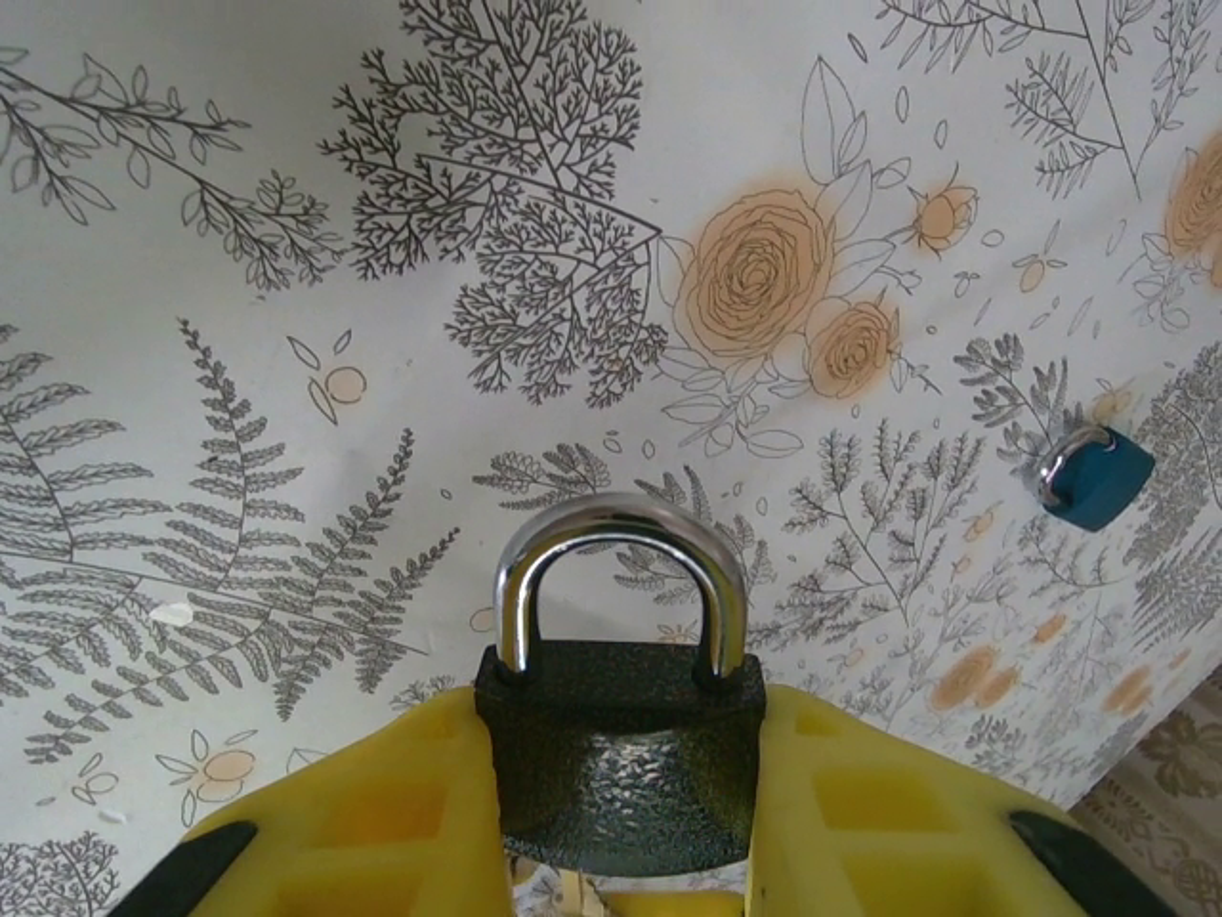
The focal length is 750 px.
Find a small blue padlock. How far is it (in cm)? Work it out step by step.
Pixel: (1093, 476)
Opposite edges: (1061, 519), (1122, 436)
Size in pixels = sqrt((1122 - 1061)**2 + (519 - 436)**2) = 103 px
Physical size ~ 3.7 cm
Depth = focal length * physical size / size in pixels = 750 * 3.7 / 103 = 26.9 cm
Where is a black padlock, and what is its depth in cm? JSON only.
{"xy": [621, 755], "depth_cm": 8.2}
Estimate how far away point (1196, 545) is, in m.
0.392
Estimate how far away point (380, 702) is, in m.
0.183
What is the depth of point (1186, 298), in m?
0.257
